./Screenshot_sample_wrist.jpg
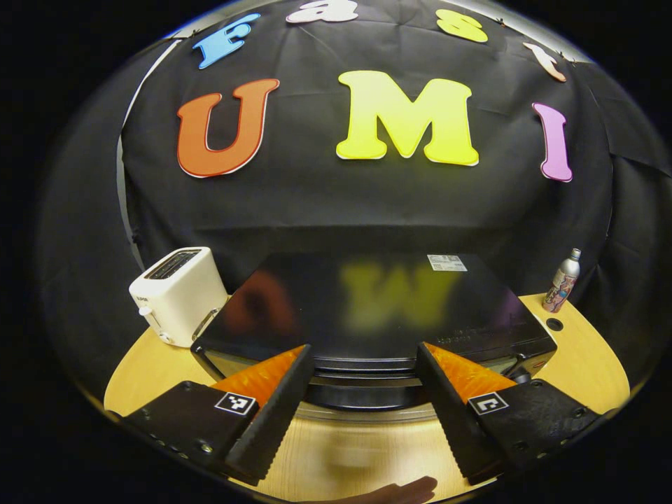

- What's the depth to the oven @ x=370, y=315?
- Estimated at 18.2 cm.
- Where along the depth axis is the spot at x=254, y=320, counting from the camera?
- That's 18.3 cm.
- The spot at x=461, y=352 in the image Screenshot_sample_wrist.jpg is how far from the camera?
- Estimated at 12.8 cm.
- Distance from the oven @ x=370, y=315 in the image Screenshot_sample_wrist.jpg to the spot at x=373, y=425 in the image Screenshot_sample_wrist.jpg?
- ~18.2 cm
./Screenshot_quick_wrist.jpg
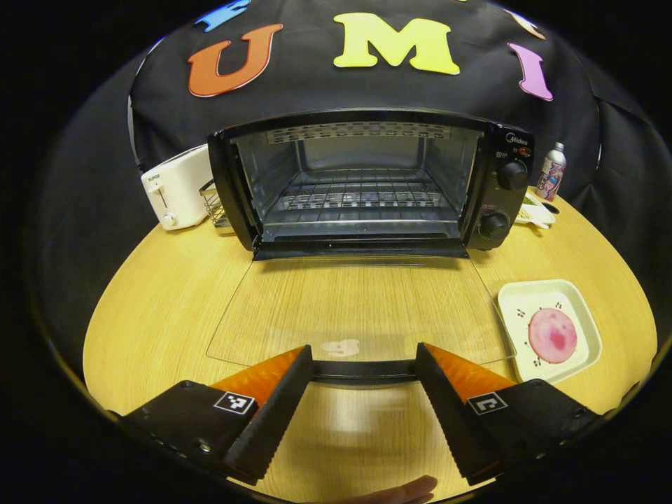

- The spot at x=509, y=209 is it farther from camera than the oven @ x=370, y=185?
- no
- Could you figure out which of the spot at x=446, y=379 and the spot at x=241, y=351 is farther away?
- Looks like the spot at x=241, y=351.
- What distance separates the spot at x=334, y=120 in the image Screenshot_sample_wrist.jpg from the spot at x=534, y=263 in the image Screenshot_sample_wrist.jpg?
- The distance is about 69.3 cm.
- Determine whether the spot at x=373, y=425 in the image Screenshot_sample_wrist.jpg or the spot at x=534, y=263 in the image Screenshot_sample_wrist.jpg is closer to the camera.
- The spot at x=373, y=425 in the image Screenshot_sample_wrist.jpg is closer.
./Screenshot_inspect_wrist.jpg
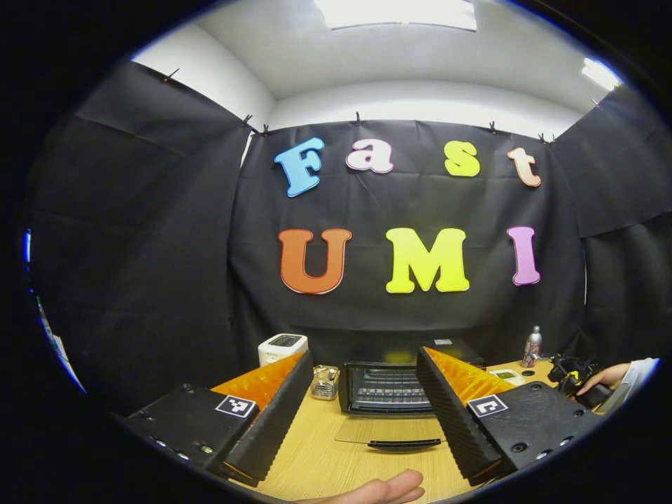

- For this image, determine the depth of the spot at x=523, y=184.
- It's 72.1 cm away.
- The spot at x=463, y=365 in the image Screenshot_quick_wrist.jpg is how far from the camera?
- Around 9.6 cm.
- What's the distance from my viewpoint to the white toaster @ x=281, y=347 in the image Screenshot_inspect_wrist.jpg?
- The white toaster @ x=281, y=347 in the image Screenshot_inspect_wrist.jpg sits about 59.3 cm away.
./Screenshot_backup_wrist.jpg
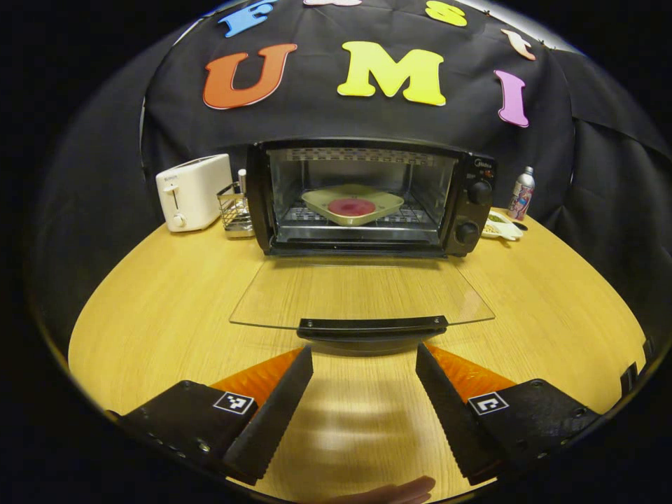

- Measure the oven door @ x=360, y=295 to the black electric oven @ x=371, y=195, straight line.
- It comes to 21.1 cm.
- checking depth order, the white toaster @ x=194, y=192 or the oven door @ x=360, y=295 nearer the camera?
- Should be the oven door.
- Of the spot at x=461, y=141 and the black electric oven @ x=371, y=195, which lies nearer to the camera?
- The black electric oven @ x=371, y=195 is closer to the camera.
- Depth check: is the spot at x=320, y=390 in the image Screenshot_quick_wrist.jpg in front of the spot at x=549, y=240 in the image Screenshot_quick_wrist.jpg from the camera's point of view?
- yes
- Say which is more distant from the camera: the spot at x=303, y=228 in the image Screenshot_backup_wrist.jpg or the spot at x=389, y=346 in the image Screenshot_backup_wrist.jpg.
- Probably the spot at x=303, y=228 in the image Screenshot_backup_wrist.jpg.
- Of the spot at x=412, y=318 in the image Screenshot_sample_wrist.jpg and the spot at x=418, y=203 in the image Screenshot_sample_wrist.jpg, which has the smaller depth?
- The spot at x=412, y=318 in the image Screenshot_sample_wrist.jpg.
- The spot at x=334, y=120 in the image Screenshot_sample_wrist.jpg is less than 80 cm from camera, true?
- yes
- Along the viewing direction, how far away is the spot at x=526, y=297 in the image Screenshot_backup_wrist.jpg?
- Looks like 24.1 cm.
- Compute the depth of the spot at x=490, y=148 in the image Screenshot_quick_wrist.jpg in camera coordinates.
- About 15.2 cm from the camera.
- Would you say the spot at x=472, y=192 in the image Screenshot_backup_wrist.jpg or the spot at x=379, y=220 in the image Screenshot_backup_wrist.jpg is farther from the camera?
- The spot at x=379, y=220 in the image Screenshot_backup_wrist.jpg.
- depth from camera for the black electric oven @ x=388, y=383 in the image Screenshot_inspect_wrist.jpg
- It's roughly 52.7 cm from the lens.
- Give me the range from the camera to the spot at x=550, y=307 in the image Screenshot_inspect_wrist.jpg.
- I'd estimate 59.9 cm.
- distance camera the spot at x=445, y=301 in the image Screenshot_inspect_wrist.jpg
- It's 75.5 cm away.
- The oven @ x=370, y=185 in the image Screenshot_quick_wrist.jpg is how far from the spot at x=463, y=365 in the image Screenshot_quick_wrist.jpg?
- approx 32.1 cm
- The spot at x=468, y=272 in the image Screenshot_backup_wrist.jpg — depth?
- Its depth is about 29.9 cm.
